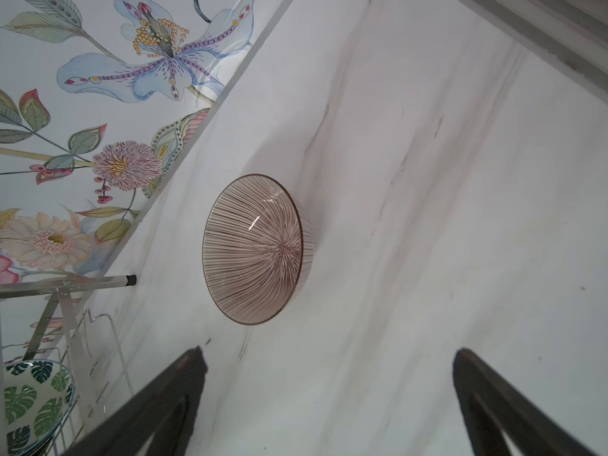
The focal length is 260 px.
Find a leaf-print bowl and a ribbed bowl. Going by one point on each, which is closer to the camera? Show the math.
Leaf-print bowl: pixel (40, 381), depth: about 39.0 cm
Ribbed bowl: pixel (259, 238), depth: about 25.7 cm
Depths: 25.7 < 39.0
Answer: ribbed bowl
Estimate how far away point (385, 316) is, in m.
0.208
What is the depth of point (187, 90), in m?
0.370
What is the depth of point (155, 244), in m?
0.395
